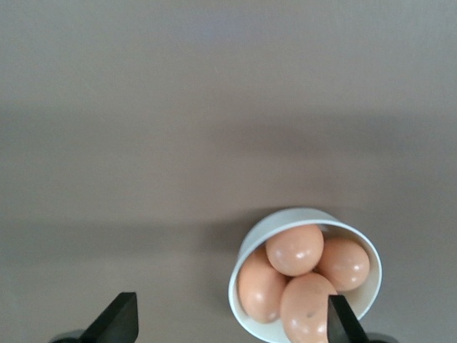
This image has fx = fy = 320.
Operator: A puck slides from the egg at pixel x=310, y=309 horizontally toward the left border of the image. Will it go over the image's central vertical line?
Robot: yes
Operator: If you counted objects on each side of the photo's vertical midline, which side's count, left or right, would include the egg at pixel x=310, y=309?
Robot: right
